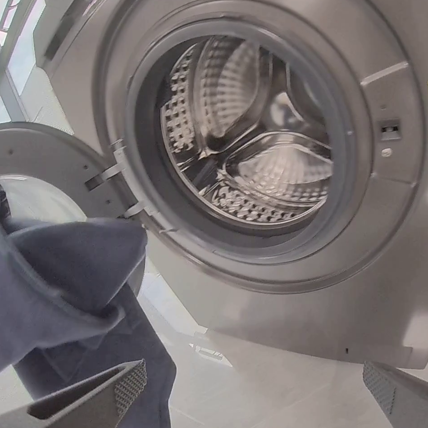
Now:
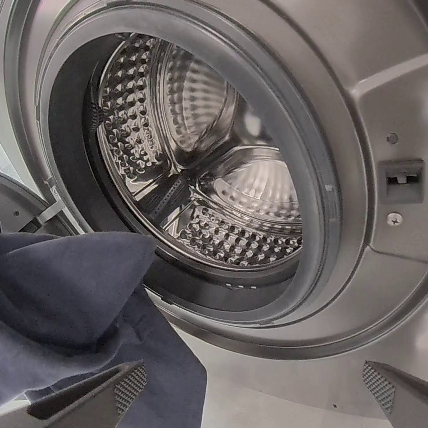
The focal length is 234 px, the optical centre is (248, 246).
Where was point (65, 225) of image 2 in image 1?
[123, 183]
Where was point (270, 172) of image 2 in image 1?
[288, 159]
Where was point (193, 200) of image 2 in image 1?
[219, 180]
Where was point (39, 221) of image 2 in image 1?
[103, 176]
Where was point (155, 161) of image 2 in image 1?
[189, 145]
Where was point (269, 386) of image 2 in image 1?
[287, 338]
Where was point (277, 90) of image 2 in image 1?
[324, 80]
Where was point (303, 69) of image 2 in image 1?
[338, 70]
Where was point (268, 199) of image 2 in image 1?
[286, 181]
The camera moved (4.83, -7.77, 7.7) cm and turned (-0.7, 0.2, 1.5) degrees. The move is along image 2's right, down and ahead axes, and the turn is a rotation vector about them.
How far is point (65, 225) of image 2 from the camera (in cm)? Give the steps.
In image 1: (123, 183)
Lens distortion: too large to triangulate
Depth by eye ~ 28.9 cm
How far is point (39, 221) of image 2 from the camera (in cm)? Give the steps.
In image 1: (103, 176)
Lens distortion: too large to triangulate
Depth by eye ~ 25.4 cm
